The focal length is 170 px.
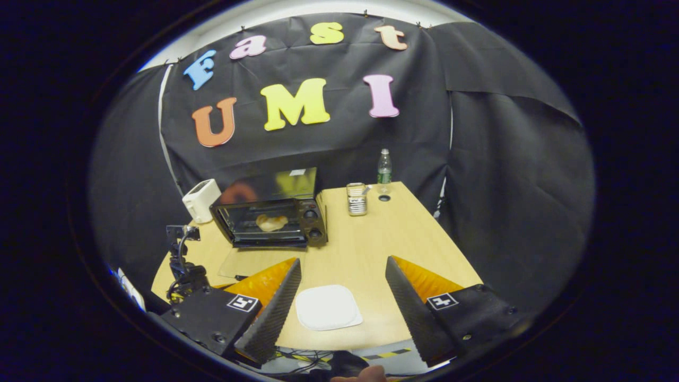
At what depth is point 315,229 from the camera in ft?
1.545

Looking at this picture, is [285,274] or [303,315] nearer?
[285,274]

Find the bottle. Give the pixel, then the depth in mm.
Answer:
(384, 167), 697 mm

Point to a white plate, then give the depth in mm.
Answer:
(327, 306), 306 mm

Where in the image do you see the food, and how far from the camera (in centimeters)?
(272, 221), 49.8 centimeters

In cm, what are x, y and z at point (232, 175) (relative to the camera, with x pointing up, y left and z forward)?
(12.4, 61.3, 80.5)

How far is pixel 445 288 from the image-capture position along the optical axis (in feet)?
0.250

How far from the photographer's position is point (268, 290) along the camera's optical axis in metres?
0.086

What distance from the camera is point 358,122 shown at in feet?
2.561

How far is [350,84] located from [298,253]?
0.878 m

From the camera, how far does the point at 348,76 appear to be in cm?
65.5

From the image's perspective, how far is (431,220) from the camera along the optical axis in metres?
0.540

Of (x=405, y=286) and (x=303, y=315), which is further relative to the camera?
(x=303, y=315)

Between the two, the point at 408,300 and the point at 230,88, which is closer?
the point at 408,300

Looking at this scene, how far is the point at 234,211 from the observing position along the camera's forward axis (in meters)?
0.481

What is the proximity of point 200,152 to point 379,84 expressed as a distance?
107.5cm

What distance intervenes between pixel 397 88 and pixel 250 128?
80.8cm

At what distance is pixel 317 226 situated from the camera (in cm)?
46.2

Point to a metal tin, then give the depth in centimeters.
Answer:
(357,199), 63.2 centimeters

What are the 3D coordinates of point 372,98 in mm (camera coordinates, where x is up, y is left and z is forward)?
(558, -158, 722)

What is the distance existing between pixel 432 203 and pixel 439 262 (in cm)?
81.1
